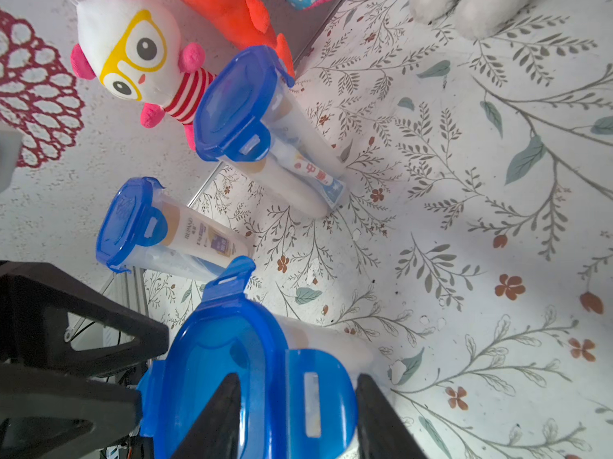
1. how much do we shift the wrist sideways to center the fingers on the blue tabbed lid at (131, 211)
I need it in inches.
left 6
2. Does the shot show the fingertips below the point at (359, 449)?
no
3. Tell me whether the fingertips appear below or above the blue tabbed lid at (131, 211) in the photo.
below
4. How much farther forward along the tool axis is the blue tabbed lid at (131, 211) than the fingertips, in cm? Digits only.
17
